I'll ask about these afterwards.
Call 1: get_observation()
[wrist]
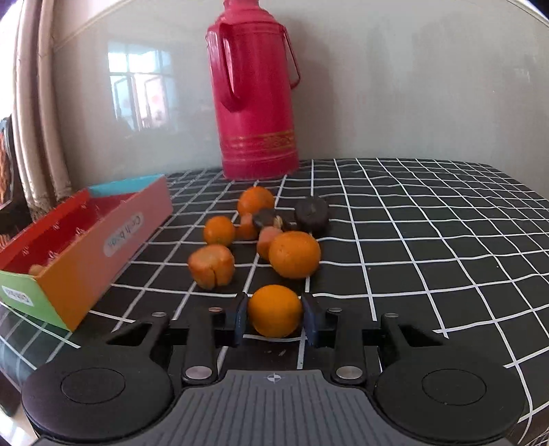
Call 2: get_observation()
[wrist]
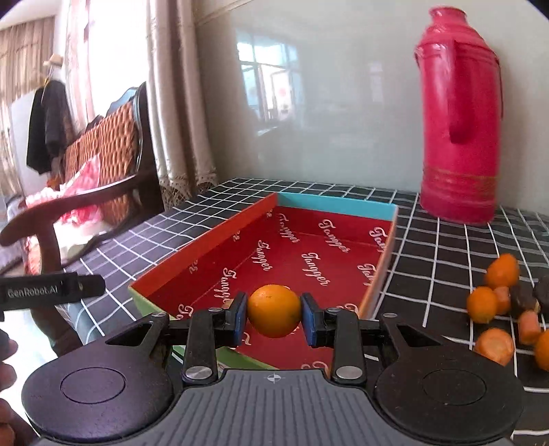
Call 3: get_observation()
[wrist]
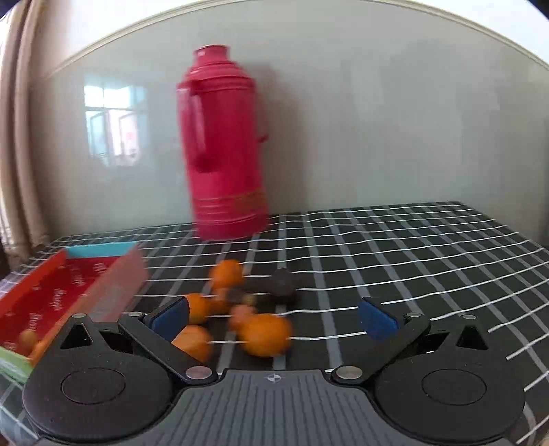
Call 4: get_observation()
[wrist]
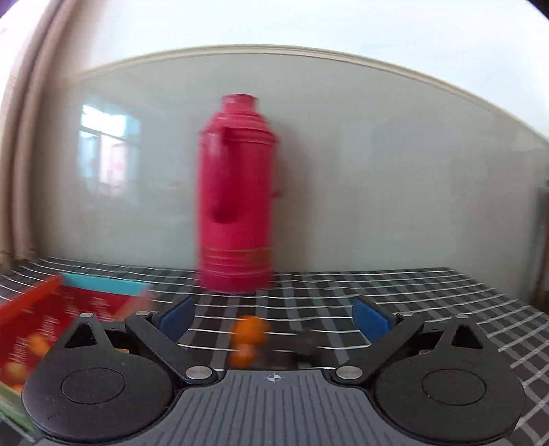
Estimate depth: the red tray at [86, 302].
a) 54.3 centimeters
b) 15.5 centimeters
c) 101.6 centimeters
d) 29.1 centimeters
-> d
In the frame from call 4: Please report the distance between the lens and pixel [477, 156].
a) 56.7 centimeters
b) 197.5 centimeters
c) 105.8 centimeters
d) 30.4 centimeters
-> a
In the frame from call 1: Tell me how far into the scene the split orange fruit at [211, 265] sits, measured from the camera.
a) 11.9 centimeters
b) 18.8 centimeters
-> b
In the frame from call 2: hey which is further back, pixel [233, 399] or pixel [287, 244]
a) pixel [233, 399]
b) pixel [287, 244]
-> b
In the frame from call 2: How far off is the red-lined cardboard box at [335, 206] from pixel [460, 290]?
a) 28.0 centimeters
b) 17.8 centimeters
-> b
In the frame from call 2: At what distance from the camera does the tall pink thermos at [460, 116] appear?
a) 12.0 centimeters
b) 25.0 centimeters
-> b
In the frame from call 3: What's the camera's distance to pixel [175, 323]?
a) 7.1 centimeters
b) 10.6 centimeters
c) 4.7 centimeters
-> b
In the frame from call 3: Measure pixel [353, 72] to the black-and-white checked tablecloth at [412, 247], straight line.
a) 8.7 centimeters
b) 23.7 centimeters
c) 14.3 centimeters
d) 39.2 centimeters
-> d
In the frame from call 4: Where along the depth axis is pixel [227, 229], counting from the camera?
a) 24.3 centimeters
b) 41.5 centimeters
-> b
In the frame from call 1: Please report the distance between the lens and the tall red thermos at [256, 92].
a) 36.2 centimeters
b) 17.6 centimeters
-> a
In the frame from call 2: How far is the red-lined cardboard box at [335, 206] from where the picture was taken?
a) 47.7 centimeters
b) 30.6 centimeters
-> b
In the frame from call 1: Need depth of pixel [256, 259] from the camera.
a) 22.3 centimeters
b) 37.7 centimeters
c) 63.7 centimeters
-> a
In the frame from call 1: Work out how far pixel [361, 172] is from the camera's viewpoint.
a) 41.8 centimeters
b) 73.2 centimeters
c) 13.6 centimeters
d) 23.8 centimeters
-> a
